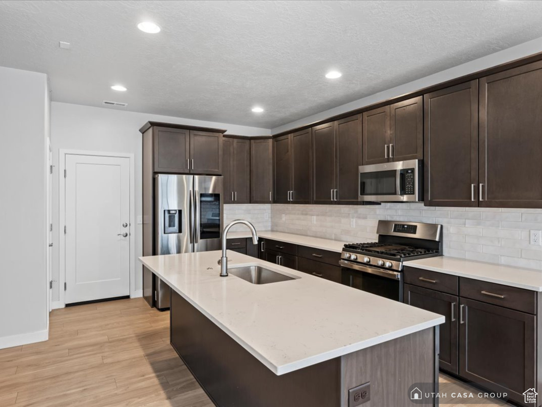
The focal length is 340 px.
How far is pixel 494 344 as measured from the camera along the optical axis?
2.32 m

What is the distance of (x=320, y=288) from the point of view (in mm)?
2035

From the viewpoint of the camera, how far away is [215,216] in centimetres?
479

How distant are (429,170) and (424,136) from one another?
0.32 meters

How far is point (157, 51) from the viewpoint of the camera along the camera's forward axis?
2803 millimetres

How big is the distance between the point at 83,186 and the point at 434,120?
4317mm

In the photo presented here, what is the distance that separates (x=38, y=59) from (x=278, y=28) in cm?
221

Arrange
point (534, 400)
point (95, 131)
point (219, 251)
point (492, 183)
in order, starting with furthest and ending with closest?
point (95, 131) > point (219, 251) > point (492, 183) > point (534, 400)

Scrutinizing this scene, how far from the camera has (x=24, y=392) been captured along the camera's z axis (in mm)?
2529

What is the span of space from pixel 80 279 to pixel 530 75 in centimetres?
527

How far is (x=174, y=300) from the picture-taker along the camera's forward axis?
121 inches

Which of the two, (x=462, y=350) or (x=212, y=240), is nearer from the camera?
(x=462, y=350)

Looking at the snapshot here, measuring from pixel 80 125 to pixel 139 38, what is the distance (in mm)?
2462

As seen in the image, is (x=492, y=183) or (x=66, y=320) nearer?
(x=492, y=183)

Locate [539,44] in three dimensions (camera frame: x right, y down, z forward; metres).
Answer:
(2.06, -1.22, 2.57)

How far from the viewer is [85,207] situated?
4.56 metres

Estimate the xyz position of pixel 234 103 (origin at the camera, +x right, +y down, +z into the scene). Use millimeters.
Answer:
(-474, -1310, 4383)

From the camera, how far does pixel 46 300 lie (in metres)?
3.41

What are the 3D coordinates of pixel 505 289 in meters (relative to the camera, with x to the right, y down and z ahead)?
(1.57, 0.57, 2.24)

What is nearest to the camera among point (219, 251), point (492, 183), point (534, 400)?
point (534, 400)

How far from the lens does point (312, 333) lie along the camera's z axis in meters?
1.34

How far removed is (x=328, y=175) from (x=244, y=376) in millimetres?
2834

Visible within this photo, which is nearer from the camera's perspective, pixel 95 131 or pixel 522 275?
pixel 522 275
